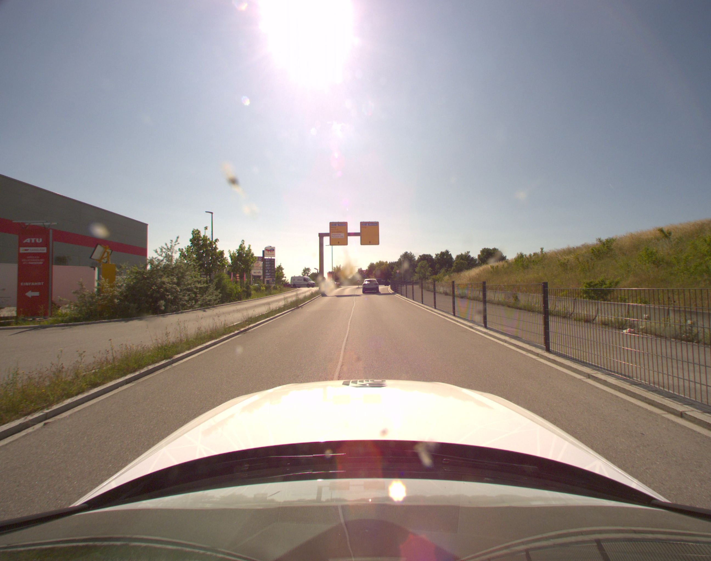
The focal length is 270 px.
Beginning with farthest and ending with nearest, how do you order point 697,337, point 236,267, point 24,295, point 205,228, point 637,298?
point 236,267
point 205,228
point 24,295
point 637,298
point 697,337

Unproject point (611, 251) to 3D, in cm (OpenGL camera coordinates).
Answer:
(1750, 189, -1855)

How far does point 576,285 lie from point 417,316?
440 inches

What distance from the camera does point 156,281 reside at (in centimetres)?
1232

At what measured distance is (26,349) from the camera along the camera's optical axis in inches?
252

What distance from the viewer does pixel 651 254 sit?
45.3 ft

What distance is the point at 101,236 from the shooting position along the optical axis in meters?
26.9

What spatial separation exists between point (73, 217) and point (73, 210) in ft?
2.18

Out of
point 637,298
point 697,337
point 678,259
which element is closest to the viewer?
point 697,337

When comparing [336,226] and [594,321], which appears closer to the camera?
[594,321]

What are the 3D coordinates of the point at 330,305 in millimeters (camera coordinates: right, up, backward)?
(-1950, -1685, -17047)

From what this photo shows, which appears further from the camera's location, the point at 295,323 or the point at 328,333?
the point at 295,323

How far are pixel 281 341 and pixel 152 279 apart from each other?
9.81 metres

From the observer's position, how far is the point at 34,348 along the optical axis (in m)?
6.43

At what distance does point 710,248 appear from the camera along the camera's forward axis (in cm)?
1171

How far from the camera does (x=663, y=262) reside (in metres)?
13.0

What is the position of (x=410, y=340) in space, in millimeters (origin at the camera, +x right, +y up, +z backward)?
(1258, -1530, -6747)

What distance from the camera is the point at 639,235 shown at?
18.7 m

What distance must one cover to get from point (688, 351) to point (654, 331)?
6.64 ft

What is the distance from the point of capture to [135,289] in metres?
12.5

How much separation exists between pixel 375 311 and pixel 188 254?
37.3ft

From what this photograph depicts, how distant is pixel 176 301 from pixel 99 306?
112 inches

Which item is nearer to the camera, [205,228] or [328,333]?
[328,333]
